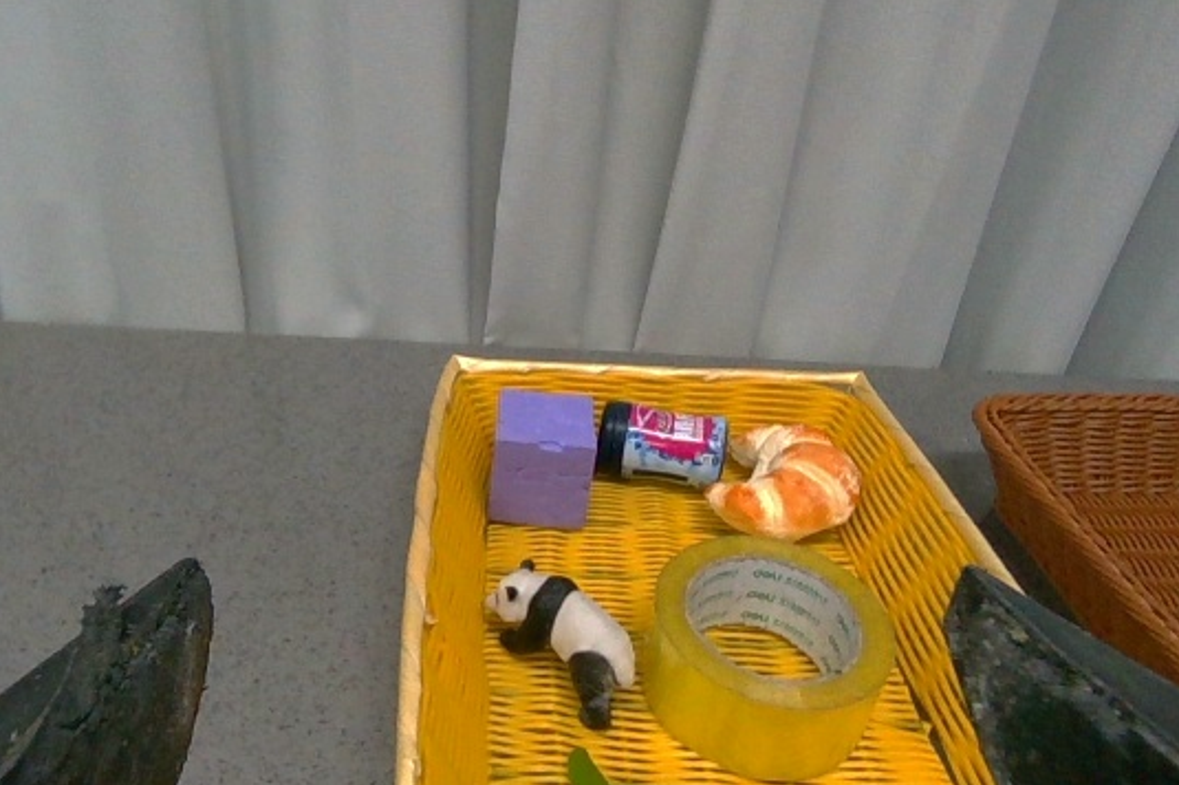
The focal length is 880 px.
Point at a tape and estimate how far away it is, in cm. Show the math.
Location: (783, 728)
Opposite edges: (655, 610), (873, 704)
Apparent span = sqrt((873 - 655)**2 + (704 - 610)**2) = 237 px
Actual span ~ 10.0 cm
Distance = focal length * actual span / apparent span = 880 * 10.0 / 237 = 37.1 cm
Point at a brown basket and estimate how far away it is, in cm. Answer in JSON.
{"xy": [1096, 468], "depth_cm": 58.7}
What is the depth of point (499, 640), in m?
0.448
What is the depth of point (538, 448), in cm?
49.6
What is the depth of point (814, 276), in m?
0.709
